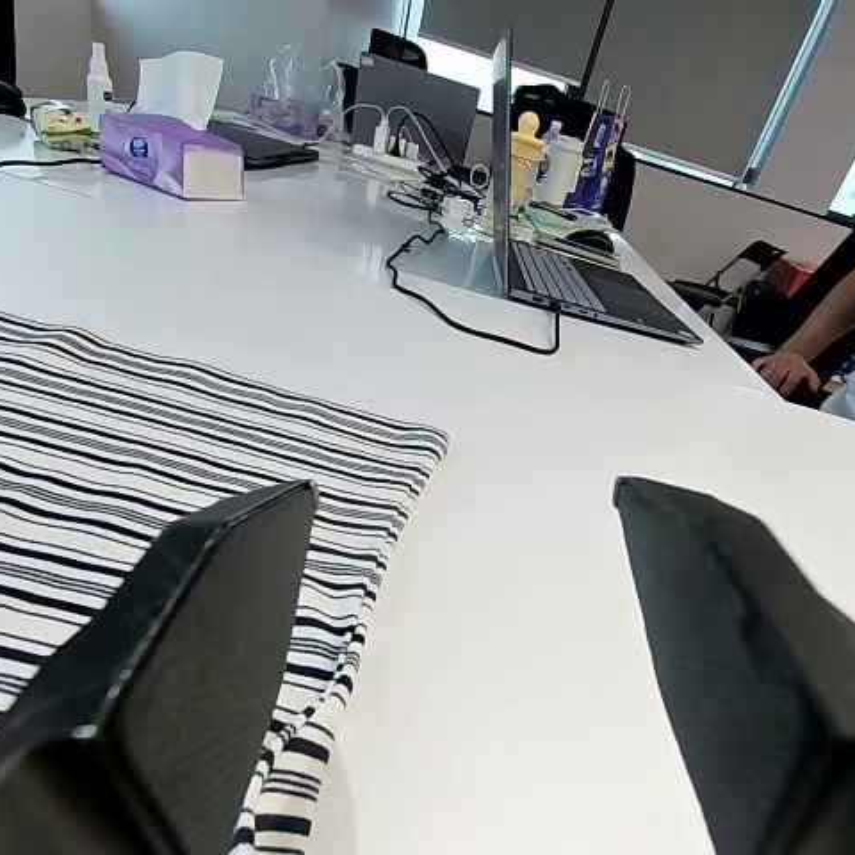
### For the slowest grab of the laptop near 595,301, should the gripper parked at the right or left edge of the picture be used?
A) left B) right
A)

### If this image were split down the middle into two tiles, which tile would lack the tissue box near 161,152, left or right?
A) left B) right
B)

